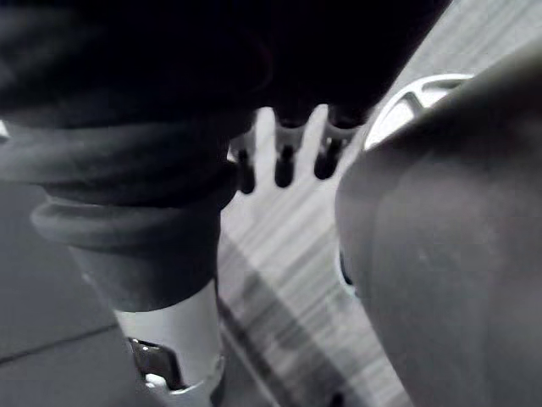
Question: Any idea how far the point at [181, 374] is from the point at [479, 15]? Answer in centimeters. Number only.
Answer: 67.3

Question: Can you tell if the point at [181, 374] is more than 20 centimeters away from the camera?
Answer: No

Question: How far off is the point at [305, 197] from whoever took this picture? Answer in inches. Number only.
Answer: 22.7

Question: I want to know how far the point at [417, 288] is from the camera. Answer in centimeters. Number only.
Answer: 7.9

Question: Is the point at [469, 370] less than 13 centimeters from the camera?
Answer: Yes

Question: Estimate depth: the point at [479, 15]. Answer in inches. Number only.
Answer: 17.3

